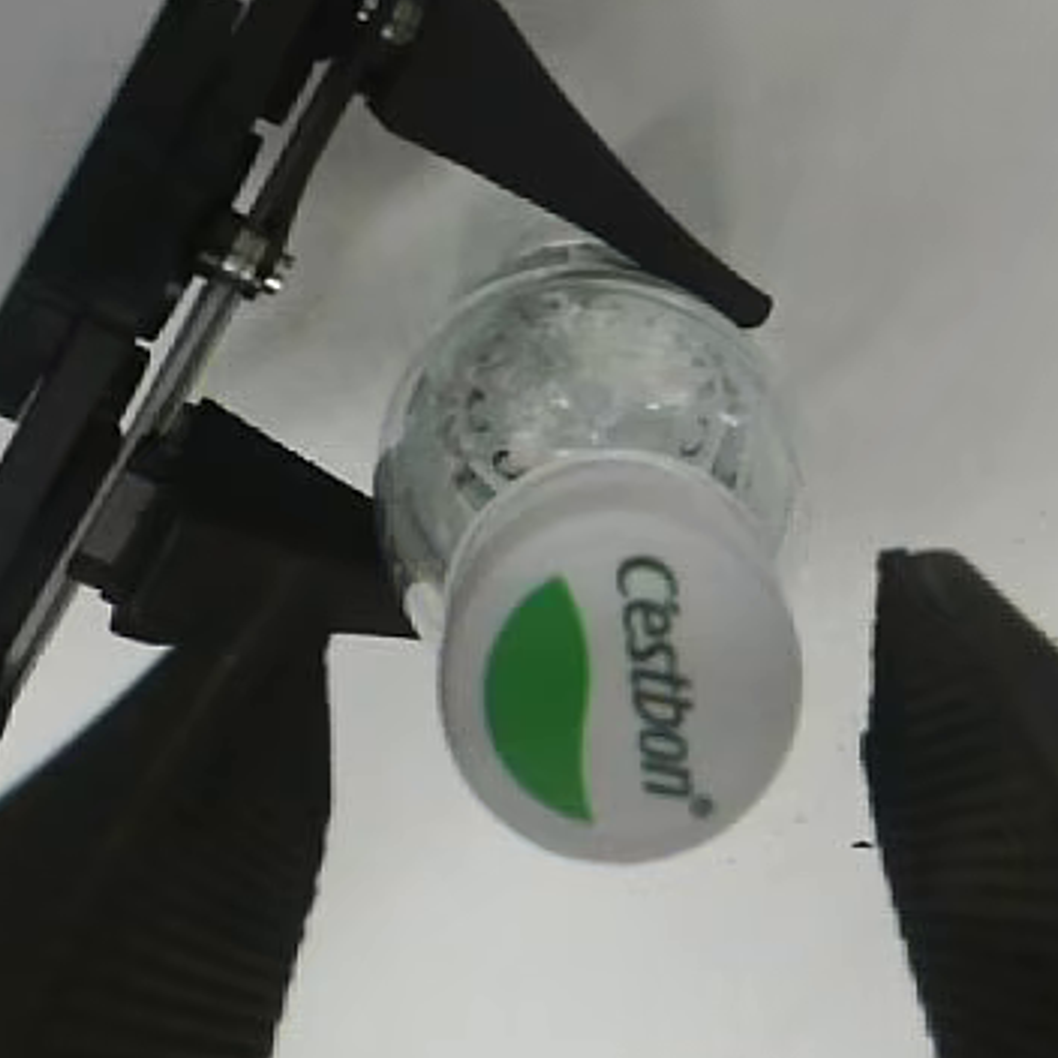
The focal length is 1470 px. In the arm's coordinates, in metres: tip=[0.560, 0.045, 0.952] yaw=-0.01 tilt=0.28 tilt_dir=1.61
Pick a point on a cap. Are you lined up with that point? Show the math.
Cap: at (620, 683)
Where the gripper would land: (609, 660)
Gap right in the image ≈ 0.001 m
Gap up in the image ≈ -0.002 m
Image right, in the arm's axes = (cos(yaw), sin(yaw)) = (cos(-0.01), sin(-0.01)) = (1.000, -0.010)
Image up, in the arm's axes = (-sin(yaw), cos(yaw)) = (0.010, 1.000)
Move = gap right · image right + gap up · image up = 0.001 · (1.000, -0.010) + (-0.002) · (0.010, 1.000) = (0.001, -0.002) m
Goal = tip + move = (0.560, 0.045) + (0.001, -0.002) = (0.561, 0.043) m
Distance to move = √(0.001² + (-0.002)²) = 0.002 m
Lined up (within 0.02 m)? 0.002 < 0.02, so yes
